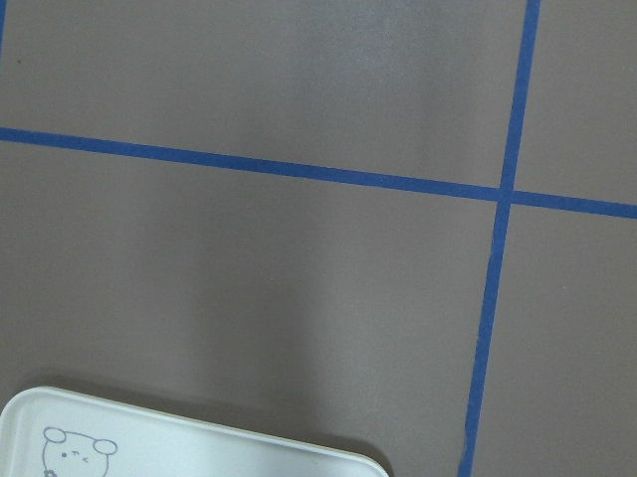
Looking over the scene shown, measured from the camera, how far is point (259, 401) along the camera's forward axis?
1.169ft

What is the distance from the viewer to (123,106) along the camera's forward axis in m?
0.350

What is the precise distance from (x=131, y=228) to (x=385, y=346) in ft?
0.707

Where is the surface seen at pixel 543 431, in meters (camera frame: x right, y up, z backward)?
(0.172, -0.149, -0.349)

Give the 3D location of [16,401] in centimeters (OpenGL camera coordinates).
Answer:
(-23.4, -12.8, -35.4)

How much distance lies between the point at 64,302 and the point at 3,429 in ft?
0.360

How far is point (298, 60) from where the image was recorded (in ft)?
1.129

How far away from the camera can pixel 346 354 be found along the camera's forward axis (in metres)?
0.352

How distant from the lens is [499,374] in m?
0.348

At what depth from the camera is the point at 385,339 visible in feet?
1.150

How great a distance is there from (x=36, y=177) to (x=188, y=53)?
0.501 feet

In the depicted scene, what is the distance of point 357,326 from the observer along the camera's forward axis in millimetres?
351

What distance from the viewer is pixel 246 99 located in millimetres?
347

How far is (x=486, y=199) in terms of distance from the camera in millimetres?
343

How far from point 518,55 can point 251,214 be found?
0.230 metres

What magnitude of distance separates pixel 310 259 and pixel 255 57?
0.158 meters

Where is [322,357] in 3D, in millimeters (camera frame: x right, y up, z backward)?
(3, -93, -353)

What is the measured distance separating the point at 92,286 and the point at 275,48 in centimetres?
23.1
